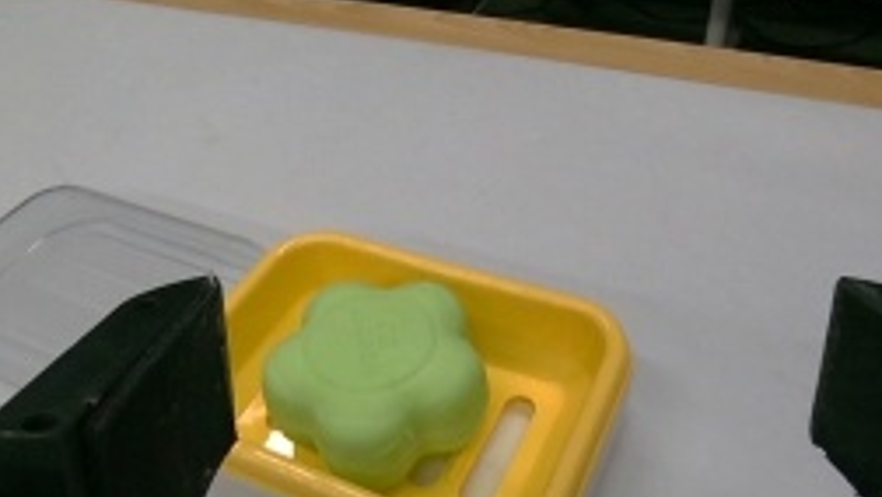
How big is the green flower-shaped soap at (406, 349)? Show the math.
Actual size: about 6.1 cm
Edges: (325, 455), (451, 292)
Size in the image = sqrt((451 - 325)^2 + (455 - 292)^2) = 206 px
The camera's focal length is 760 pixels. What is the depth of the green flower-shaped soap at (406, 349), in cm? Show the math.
Depth = focal length * actual size / size in the image = 760 * 6.1 / 206 = 22.5 cm
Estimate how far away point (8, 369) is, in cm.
28.4
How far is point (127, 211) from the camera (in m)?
0.343
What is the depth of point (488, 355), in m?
0.254
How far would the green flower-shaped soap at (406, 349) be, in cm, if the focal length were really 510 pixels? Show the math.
Depth = focal length * actual size / size in the image = 510 * 6.1 / 206 = 15.1 cm
